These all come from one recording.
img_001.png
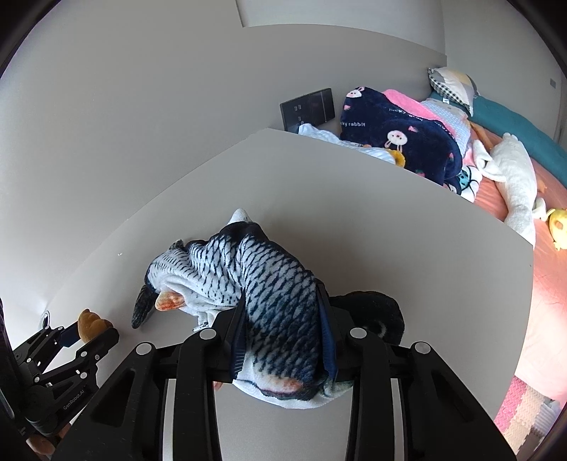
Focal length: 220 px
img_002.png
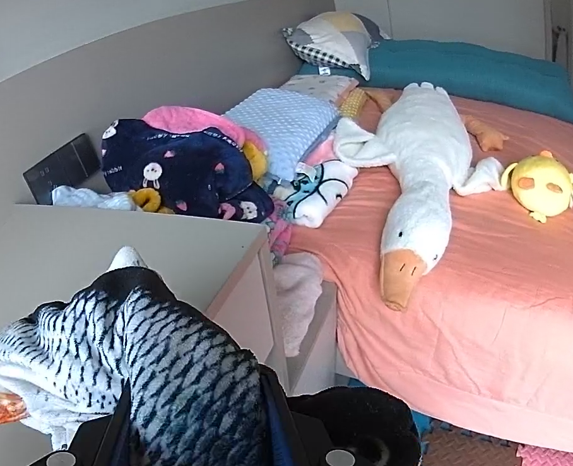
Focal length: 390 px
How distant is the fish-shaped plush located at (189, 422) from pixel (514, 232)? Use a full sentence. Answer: The distance from pixel (514, 232) to the fish-shaped plush located at (189, 422) is 91.3 centimeters.
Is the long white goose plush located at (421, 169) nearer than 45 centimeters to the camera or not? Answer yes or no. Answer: No.
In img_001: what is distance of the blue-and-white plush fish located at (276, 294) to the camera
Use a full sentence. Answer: Measured from the camera, the blue-and-white plush fish located at (276, 294) is 10.0 centimeters away.
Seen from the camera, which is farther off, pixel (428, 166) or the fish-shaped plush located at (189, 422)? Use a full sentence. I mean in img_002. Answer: Comparing pixel (428, 166) with the fish-shaped plush located at (189, 422), the object at greater depth is pixel (428, 166).
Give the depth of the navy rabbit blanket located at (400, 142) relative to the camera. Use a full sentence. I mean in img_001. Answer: From the lens, the navy rabbit blanket located at (400, 142) is about 35.9 centimeters away.
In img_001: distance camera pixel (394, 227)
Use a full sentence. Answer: Pixel (394, 227) has a depth from the camera of 19.0 centimeters.
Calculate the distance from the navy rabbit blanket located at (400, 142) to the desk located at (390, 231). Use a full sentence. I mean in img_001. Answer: Measured point to point, the navy rabbit blanket located at (400, 142) and the desk located at (390, 231) are 28.4 centimeters apart.
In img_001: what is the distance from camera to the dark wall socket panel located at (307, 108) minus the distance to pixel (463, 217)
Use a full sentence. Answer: Measured from the camera, the dark wall socket panel located at (307, 108) sits behind pixel (463, 217) by 24.9 centimeters.
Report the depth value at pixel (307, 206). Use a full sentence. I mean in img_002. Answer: The estimated depth of pixel (307, 206) from the camera is 83.0 centimeters.
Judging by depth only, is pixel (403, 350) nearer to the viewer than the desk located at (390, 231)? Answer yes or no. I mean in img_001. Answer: Yes.
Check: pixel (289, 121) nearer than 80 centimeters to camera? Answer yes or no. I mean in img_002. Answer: No.
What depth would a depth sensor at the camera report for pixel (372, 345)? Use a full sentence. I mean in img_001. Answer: The distance from the camera to pixel (372, 345) is 6.8 centimeters.
